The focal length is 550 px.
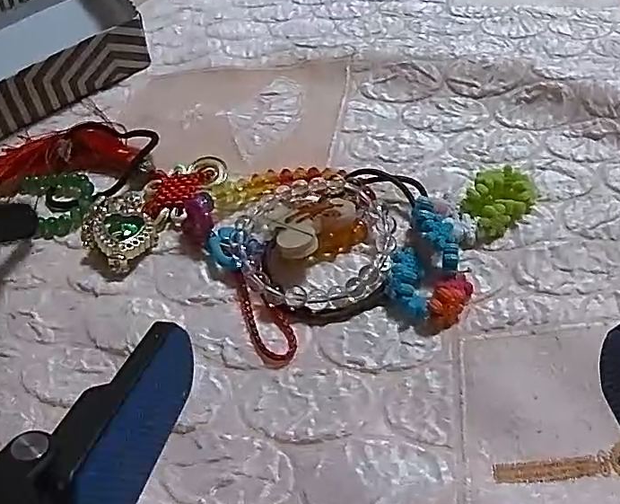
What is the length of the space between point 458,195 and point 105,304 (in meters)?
0.157

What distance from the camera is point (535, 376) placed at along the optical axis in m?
0.172

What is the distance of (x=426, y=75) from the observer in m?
0.290

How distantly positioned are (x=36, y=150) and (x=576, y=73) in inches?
12.32

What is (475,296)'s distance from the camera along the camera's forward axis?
19.7 centimetres

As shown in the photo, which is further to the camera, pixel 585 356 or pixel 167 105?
pixel 167 105

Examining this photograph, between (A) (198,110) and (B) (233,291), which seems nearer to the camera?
(B) (233,291)

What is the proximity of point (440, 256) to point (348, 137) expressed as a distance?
3.71 inches

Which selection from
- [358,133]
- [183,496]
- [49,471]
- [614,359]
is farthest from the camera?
[358,133]

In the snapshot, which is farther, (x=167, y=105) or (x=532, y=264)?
(x=167, y=105)

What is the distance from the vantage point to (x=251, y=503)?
160mm

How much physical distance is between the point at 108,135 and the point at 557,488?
0.893ft

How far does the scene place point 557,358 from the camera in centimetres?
17.4

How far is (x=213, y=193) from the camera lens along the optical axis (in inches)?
9.80

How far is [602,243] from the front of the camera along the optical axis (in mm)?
202

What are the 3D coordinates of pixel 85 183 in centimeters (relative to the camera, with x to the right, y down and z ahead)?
(-11.7, -3.2, 26.9)

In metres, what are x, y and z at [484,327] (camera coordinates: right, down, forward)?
(0.061, 0.028, 0.188)

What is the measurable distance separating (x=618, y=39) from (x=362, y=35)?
171mm

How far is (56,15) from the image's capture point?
1.476ft

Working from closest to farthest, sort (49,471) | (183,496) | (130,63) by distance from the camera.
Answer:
(49,471)
(183,496)
(130,63)

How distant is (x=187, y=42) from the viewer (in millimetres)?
365

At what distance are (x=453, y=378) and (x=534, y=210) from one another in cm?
8.7

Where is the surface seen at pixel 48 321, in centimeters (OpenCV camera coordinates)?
(-11.2, 3.2, 21.8)
